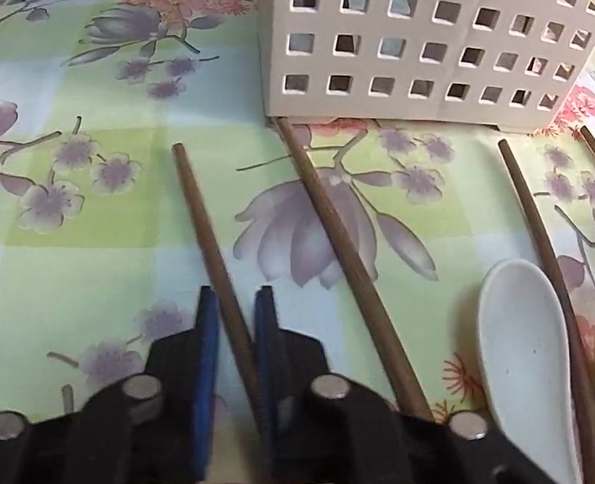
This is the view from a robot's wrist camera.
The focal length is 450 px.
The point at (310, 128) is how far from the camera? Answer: 0.181 m
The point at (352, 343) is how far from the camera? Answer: 0.135 m
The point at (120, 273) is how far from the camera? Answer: 0.137 m
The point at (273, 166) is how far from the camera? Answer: 0.168 m
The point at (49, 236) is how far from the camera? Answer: 0.140 m
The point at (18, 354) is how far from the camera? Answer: 0.117 m
